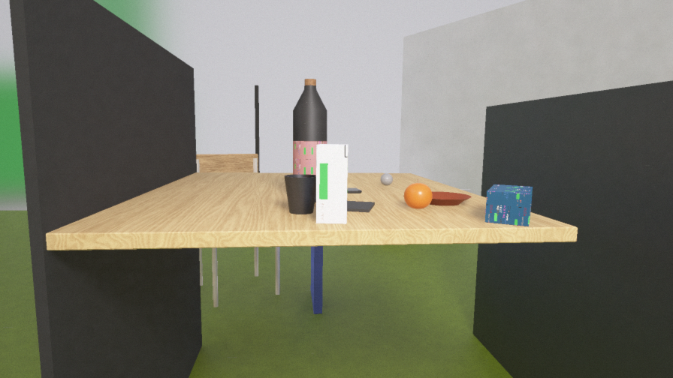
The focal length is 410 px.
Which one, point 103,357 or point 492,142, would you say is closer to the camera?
point 103,357

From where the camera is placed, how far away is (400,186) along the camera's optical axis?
1.41m

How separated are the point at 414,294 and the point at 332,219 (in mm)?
1945

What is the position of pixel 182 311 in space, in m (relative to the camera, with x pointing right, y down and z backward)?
(-0.587, 0.467, -1.574)

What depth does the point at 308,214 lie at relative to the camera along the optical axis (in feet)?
2.95

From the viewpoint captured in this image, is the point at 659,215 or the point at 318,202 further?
the point at 659,215

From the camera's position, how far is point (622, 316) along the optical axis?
114.0 centimetres

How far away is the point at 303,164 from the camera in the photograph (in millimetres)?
1041

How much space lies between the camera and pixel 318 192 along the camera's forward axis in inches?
31.37

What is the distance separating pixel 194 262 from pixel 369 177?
83.4 cm

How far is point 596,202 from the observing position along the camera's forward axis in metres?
1.24

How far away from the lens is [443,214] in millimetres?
920

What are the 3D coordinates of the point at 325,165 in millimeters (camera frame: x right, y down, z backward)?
(-21, -45, -790)

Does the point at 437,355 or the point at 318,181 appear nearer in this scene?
the point at 318,181

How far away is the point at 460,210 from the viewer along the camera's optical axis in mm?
969

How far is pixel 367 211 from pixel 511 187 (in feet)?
1.02

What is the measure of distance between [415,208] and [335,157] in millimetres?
282
